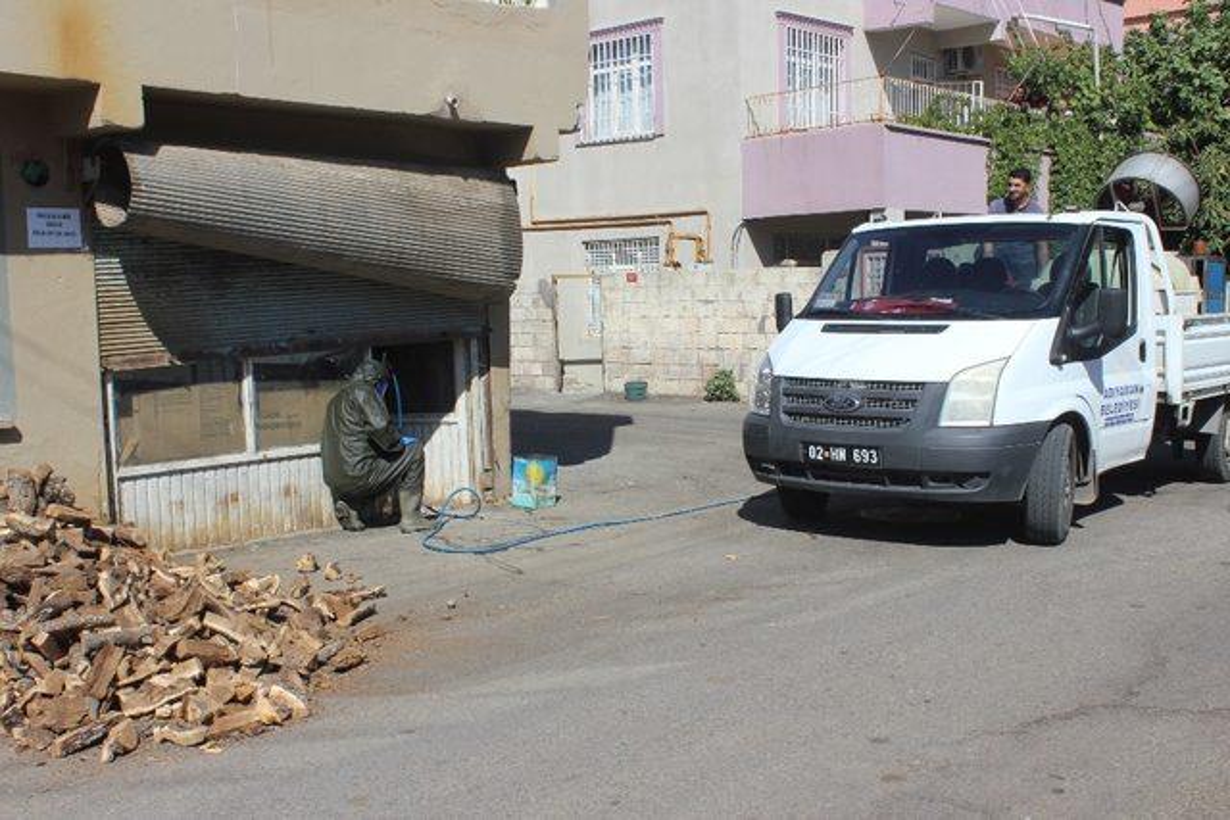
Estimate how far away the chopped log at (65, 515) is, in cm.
810.9
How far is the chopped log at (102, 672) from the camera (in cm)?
617.6
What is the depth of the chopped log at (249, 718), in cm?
603.1
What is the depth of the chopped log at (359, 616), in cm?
768.6
